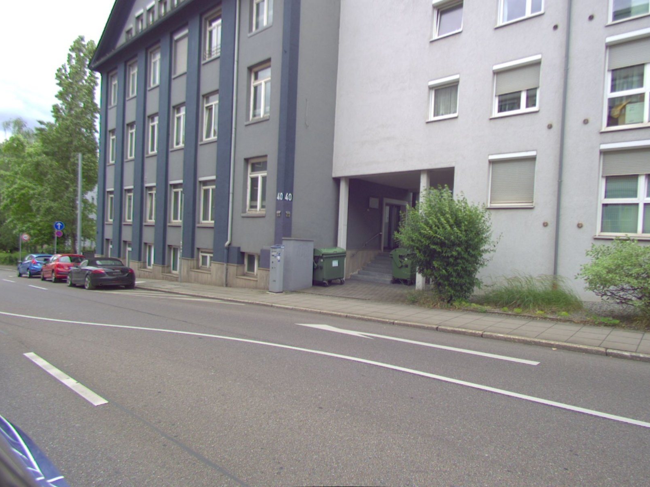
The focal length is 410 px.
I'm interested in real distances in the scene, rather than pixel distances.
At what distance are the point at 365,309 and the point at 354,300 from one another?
1.75 metres

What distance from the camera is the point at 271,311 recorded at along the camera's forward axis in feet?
36.5

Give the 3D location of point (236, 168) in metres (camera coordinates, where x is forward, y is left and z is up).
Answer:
(17.45, 3.75, 3.10)

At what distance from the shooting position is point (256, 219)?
16399 millimetres

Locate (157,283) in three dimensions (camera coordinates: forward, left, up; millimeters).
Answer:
(20400, 8260, -1937)

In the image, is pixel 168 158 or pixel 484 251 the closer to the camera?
pixel 484 251

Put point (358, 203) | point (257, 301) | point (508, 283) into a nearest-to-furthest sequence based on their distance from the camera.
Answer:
point (508, 283) < point (257, 301) < point (358, 203)

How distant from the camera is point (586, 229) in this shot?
10.6 meters

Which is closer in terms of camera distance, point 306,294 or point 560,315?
point 560,315

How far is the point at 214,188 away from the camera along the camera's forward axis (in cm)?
1896

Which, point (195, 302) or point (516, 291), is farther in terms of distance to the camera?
point (195, 302)

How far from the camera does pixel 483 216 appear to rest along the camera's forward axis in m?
11.0

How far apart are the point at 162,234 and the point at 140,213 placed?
315 cm

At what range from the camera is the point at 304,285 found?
1510cm

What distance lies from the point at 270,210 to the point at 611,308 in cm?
1133

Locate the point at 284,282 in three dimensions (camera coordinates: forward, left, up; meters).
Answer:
(14.93, 1.47, -1.39)

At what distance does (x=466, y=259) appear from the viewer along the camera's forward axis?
10.3 meters

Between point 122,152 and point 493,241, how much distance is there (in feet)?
77.1

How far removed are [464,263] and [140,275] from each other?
19171 mm

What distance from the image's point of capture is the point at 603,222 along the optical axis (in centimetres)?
1047

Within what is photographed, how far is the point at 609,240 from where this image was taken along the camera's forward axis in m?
10.2

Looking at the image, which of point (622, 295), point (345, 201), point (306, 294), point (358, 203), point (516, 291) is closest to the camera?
point (622, 295)

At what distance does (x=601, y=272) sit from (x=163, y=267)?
19.7 m
